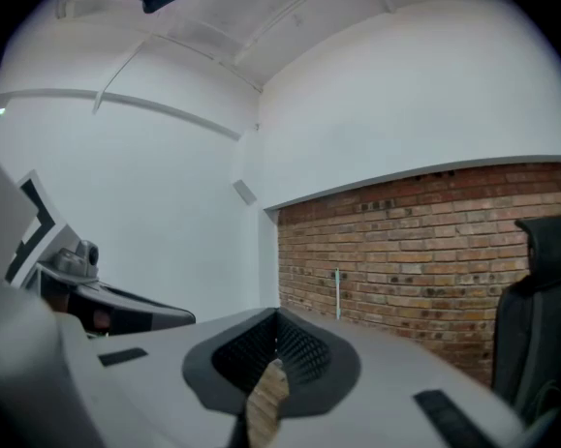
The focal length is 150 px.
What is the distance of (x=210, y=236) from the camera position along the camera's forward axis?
40.13 inches

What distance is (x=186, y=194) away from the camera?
93.8cm

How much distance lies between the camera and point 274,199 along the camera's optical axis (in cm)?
111.5

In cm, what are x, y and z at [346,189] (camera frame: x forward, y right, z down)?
(80.6, 38.2, -20.5)

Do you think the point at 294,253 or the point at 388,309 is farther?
the point at 294,253

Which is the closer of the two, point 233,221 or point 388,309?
point 388,309

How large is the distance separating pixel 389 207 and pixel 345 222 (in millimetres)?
270

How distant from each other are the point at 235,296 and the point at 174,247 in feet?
1.964

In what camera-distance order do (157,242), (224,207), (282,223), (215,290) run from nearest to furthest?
(157,242) < (215,290) < (224,207) < (282,223)

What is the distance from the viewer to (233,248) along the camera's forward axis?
1.135m

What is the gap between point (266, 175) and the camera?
1.207 metres

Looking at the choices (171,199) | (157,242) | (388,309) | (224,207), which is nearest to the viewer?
(388,309)

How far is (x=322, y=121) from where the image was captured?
0.869m

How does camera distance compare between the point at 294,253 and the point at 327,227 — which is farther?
the point at 294,253

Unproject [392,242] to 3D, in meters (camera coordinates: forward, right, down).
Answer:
(0.667, 0.598, 0.091)

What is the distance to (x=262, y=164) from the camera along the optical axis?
1253mm

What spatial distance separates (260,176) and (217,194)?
384mm

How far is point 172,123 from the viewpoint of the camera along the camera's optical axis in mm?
893

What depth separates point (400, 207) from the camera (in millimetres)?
658

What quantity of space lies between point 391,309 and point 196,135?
5.926 feet

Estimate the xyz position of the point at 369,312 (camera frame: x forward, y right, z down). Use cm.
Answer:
(68.0, 51.3, 49.7)

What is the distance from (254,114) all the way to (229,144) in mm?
567

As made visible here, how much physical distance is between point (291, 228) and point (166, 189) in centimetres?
97.3
